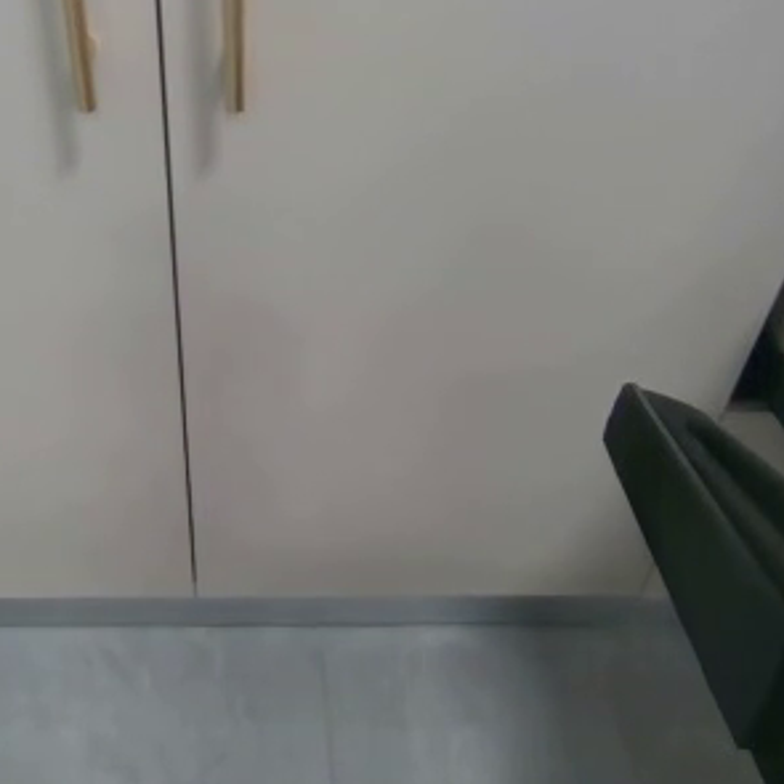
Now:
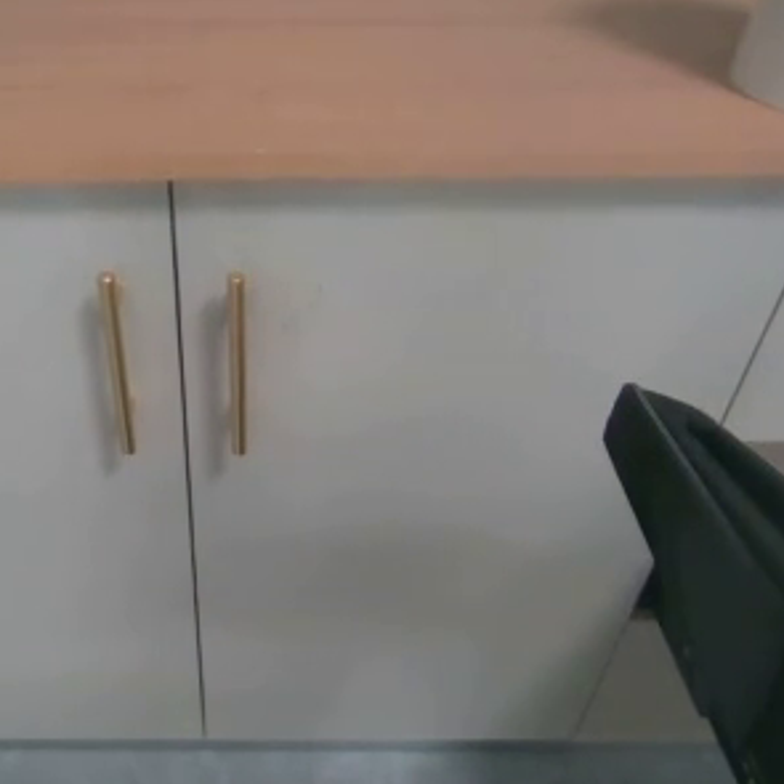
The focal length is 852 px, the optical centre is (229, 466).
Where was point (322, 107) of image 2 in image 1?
out of view
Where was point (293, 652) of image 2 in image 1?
[302, 464]
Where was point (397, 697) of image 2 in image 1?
[428, 536]
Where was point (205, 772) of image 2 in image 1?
[194, 650]
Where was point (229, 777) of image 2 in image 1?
[223, 657]
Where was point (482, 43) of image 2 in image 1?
out of view
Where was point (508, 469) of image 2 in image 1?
[586, 165]
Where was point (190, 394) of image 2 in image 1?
[169, 32]
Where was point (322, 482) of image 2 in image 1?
[343, 185]
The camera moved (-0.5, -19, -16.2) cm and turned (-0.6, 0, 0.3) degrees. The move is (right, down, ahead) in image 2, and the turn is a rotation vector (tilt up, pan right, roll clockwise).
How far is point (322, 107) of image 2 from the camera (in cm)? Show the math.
Same point in image 1: out of view, so can't triangulate
Estimated depth ≈ 55.3 cm
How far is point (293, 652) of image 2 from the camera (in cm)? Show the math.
Same point in image 1: (302, 464)
Lens distortion: small
Without the rotation = (302, 464) rotated by (0.6, 0, -0.3) degrees = (302, 455)
Shift in y = 455 − 652 = -197 px
Pixels from centre = 455 − 466 = -11 px
Depth = (focal length × move down − pixels from centre × move ahead) ÷ shift = (852 × (-19) − (-11) × (-16.2)) ÷ (-197) = (-16188 − 178.2) ÷ (-197) = -16366.2 ÷ (-197) = 83.1 cm
